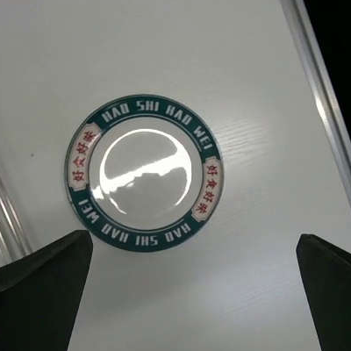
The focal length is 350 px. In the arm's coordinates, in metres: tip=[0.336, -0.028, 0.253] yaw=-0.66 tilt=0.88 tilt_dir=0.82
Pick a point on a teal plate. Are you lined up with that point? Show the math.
Teal plate: pixel (142, 174)
Going straight down, the gripper lands at: (167, 213)
Gap right in the image ≈ -0.028 m
Gap up in the image ≈ 0.046 m
Image right, in the arm's axes = (cos(yaw), sin(yaw)) = (cos(-0.66), sin(-0.66)) = (0.790, -0.613)
Image up, in the arm's axes = (-sin(yaw), cos(yaw)) = (0.613, 0.790)
Move = gap right · image right + gap up · image up = -0.028 · (0.790, -0.613) + 0.046 · (0.613, 0.790) = (0.006, 0.054) m
New position = tip + move = (0.336, -0.028) + (0.006, 0.054) = (0.342, 0.026) m
Length of the move = √(0.006² + 0.054²) = 0.054 m
Lined up (within 0.02 m)? 0.054 ≥ 0.02, so no
